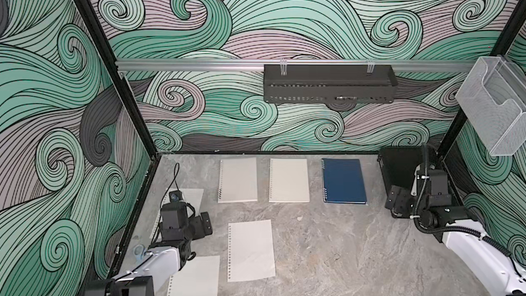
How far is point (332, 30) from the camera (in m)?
0.906
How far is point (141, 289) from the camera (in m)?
0.454
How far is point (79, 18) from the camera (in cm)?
83.9
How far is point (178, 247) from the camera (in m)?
0.657
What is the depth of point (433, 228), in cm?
61.9
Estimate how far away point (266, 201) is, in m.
1.077
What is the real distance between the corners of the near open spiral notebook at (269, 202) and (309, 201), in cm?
14.3
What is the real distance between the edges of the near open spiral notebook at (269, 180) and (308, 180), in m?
0.147
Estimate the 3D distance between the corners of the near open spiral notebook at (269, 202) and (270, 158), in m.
0.205
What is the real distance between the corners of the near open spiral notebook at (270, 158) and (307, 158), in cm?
14.6
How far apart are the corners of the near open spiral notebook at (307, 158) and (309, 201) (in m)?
0.201
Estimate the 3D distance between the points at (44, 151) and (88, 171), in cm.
17.0
